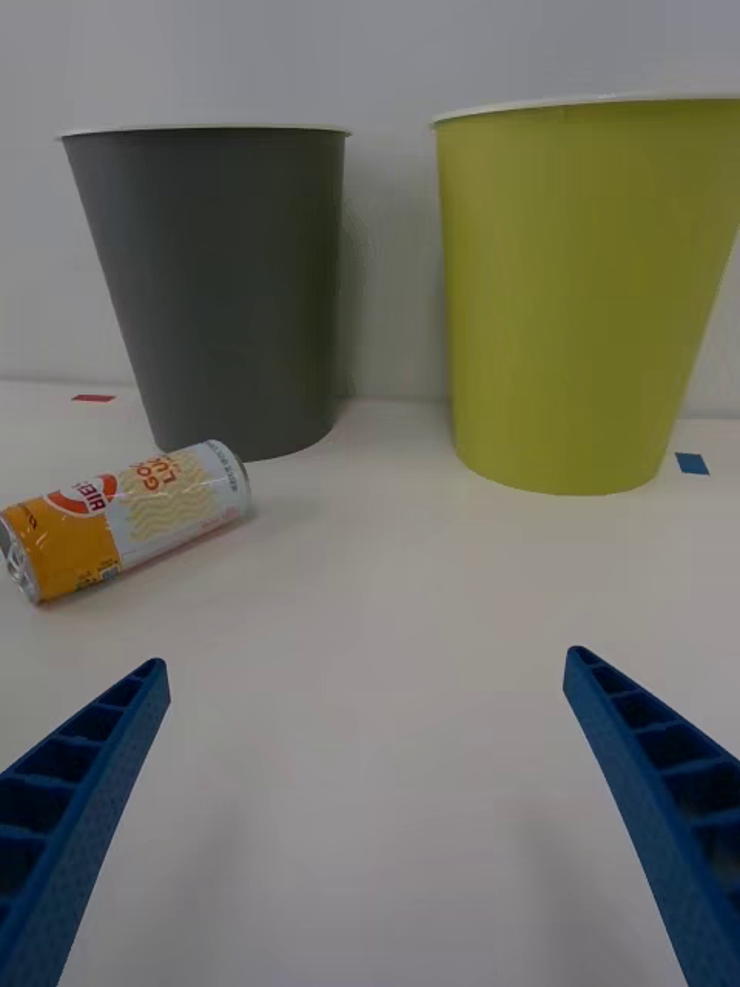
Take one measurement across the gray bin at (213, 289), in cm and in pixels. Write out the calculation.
Physical span ≈ 16.7 cm
Opposite edges: (110, 294), (338, 294)
Span in pixels = 338 − 110 = 228 px
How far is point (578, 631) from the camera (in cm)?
29.2
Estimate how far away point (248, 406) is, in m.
0.454
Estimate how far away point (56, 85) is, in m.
0.519
